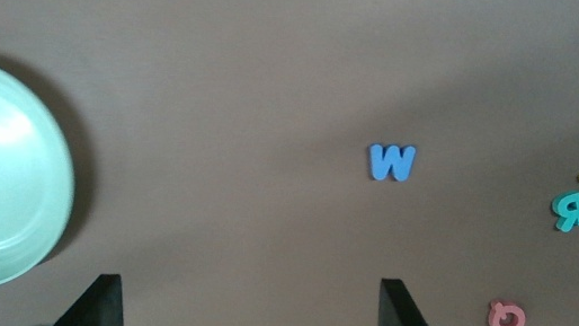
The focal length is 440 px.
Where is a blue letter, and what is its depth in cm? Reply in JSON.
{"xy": [397, 160], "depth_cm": 38.2}
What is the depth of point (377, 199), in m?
0.395
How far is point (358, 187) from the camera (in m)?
0.392
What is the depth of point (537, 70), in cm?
38.0
